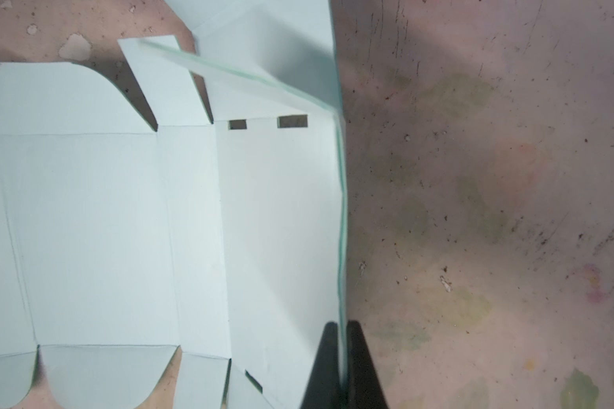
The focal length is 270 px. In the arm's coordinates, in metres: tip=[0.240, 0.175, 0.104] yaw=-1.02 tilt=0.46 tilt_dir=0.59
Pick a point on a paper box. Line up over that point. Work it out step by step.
Paper box: at (140, 240)
Where the gripper would land: (338, 259)
Offset right in the image ≈ -0.128 m
Offset up in the image ≈ 0.014 m
Image right, in the arm's axes = (cos(yaw), sin(yaw)) = (cos(-1.02), sin(-1.02)) = (0.523, -0.852)
Image up, in the arm's axes = (-sin(yaw), cos(yaw)) = (0.852, 0.523)
Move = offset right × image right + offset up × image up = -0.128 × (0.523, -0.852) + 0.014 × (0.852, 0.523) = (-0.055, 0.116) m
New position = tip + move = (0.240, 0.175) + (-0.055, 0.116) = (0.185, 0.291) m
Distance to move = √((-0.055)² + 0.116²) = 0.128 m
Lined up already (within 0.02 m)? 0.128 ≥ 0.02, so no
